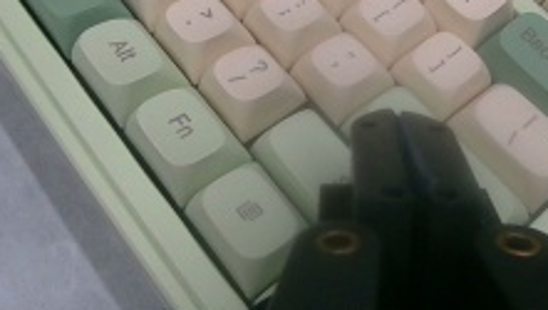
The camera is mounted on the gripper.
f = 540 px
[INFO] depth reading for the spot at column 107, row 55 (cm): 12.2
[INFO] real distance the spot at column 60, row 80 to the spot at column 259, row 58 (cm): 4.5
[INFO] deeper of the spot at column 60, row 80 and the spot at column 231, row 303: spot at column 60, row 80
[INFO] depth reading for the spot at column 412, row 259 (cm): 7.7
